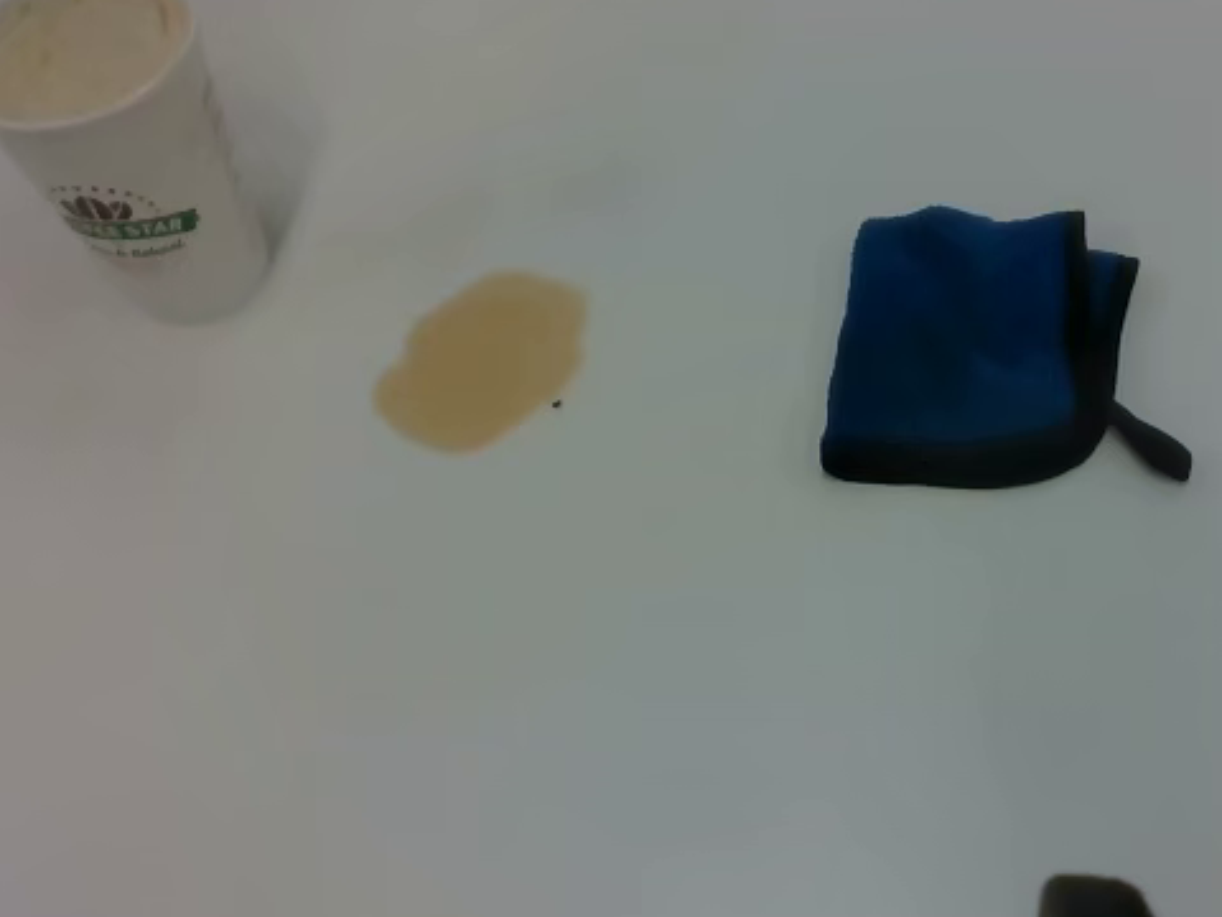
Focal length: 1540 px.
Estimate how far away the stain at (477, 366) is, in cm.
62.7
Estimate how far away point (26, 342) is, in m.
0.64
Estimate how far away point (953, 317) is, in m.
0.60
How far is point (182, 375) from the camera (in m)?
0.63
